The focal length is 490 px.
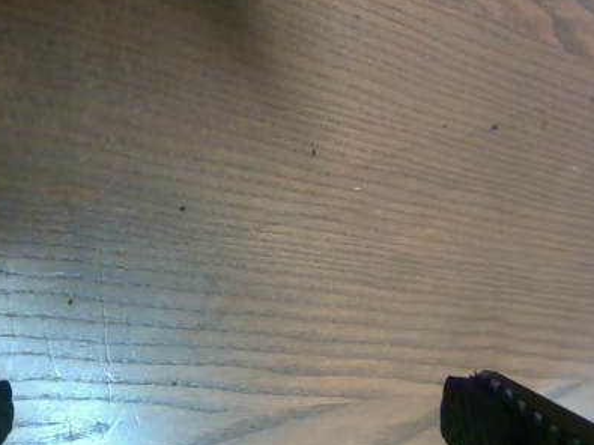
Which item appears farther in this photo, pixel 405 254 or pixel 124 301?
pixel 405 254

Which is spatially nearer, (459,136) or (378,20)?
(378,20)

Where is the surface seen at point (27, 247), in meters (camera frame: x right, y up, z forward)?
(-0.084, -0.008, 0.142)

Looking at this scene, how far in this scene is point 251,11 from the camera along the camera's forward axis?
0.166m

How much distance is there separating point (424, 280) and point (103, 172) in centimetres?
15.6

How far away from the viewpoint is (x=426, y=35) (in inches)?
8.23

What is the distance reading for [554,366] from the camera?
1.030ft

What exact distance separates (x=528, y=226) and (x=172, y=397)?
200 millimetres

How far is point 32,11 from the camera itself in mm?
130

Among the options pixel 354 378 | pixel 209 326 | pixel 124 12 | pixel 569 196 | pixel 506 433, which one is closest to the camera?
pixel 506 433

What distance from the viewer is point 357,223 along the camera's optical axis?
21.0 cm

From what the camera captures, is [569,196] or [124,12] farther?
[569,196]

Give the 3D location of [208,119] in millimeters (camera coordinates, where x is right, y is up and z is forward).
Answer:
(-31, 35, 166)

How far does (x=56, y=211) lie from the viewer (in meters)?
0.144

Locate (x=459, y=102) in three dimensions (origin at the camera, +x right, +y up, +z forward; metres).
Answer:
(0.070, 0.052, 0.227)

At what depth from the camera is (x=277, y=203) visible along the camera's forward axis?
0.187 meters

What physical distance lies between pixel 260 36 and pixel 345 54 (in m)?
0.036

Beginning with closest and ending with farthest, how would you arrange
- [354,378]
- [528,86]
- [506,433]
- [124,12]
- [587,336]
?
[506,433], [124,12], [354,378], [528,86], [587,336]

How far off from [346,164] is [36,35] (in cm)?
12.0

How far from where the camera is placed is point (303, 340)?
0.207 metres

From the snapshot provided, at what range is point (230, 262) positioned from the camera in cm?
18.1

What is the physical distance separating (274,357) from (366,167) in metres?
0.086
